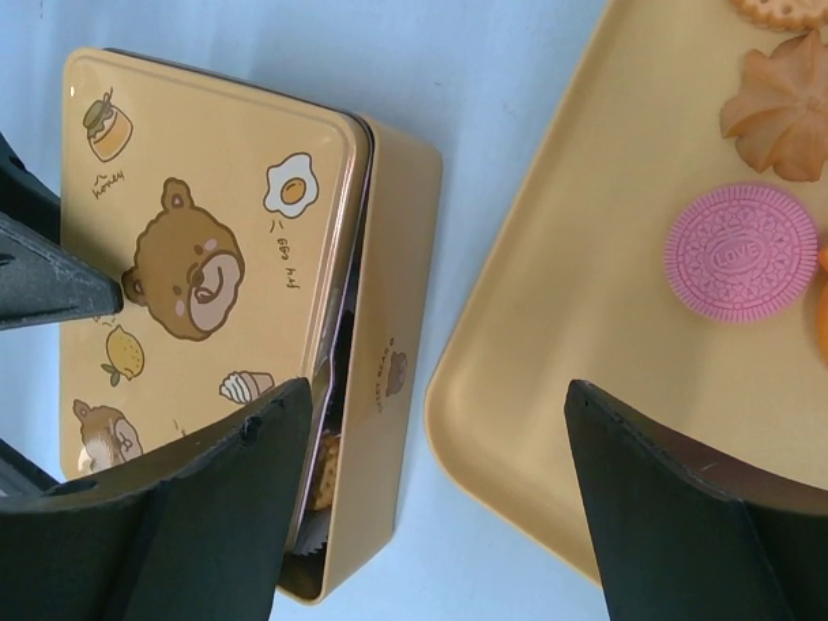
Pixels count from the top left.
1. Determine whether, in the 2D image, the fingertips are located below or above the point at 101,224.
Below
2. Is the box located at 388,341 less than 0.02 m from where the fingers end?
No
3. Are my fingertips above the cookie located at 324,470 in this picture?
Yes
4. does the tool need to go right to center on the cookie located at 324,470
No
